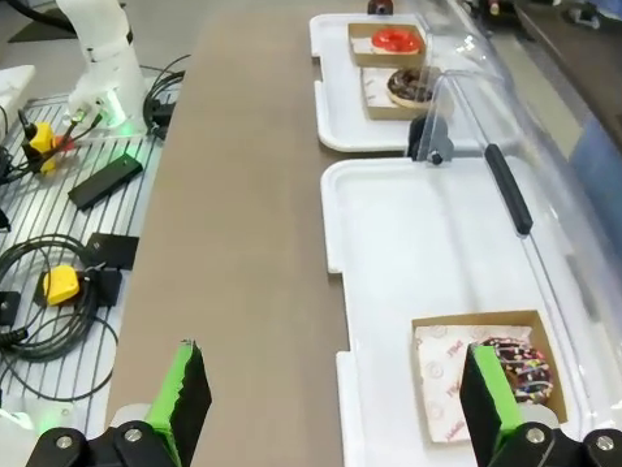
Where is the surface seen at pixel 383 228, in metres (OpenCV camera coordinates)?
(0.089, -0.006, 0.578)

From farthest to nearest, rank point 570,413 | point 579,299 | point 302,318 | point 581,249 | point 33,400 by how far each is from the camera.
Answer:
point 33,400
point 302,318
point 570,413
point 581,249
point 579,299

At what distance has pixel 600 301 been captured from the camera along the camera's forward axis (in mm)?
315

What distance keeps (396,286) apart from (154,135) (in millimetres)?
657

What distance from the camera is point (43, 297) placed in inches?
26.67

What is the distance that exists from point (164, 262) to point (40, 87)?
2577 millimetres

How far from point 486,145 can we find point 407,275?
188 mm

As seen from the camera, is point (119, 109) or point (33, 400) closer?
point (33, 400)

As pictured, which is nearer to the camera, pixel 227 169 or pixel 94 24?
pixel 227 169

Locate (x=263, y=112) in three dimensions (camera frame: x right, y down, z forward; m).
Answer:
(-0.078, -0.197, 0.750)

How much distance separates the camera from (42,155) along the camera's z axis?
854 mm

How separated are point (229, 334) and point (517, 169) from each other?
33.3 centimetres

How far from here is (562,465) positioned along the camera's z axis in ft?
0.278

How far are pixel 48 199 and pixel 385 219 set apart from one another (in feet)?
2.186

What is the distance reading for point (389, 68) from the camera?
0.816 meters

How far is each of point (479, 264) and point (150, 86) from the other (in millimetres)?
864

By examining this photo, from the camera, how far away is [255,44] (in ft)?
2.978

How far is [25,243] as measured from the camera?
28.69 inches

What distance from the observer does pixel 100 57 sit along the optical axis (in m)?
0.848

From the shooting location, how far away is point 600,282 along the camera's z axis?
327 mm

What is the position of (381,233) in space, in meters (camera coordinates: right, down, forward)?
(0.086, 0.000, 0.572)

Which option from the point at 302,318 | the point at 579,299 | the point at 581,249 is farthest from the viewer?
the point at 302,318

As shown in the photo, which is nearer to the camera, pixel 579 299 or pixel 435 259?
pixel 579 299
